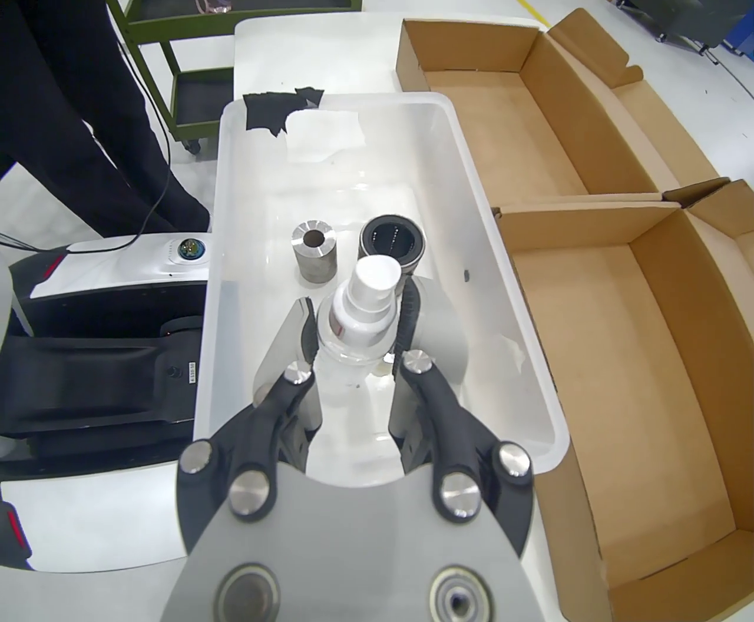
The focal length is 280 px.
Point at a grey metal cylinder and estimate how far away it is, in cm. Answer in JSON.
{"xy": [313, 250], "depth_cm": 23.6}
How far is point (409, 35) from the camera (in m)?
0.340
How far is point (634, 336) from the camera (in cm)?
27.3
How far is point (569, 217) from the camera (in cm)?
25.4
